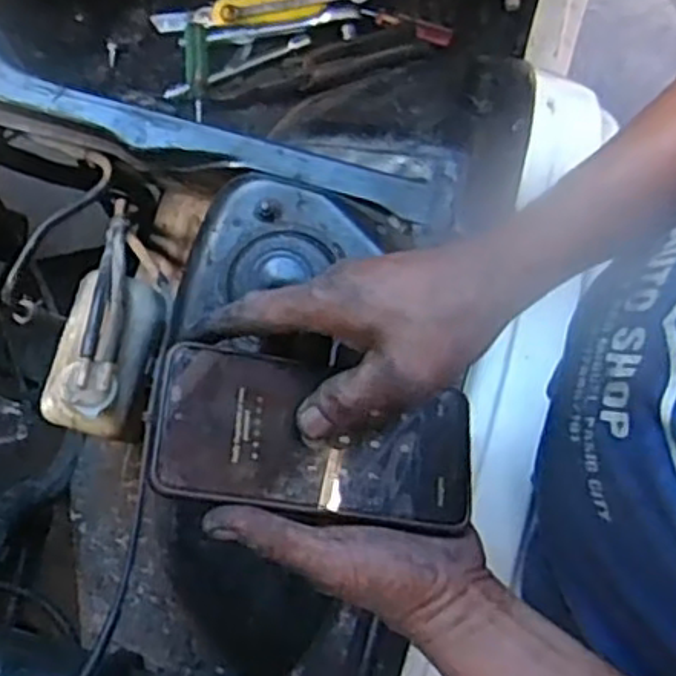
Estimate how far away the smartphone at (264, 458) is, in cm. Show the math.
Opposite edges: (150, 416), (469, 466)
Real size across the view ≈ 16.7 cm
Size in the image = √((469 − 150)² + (466 − 416)²) = 323 px
Focal length ≈ 850 px
Distance = focal length × real size / size in the image = 850 × 16.7 / 323 = 43.9 cm
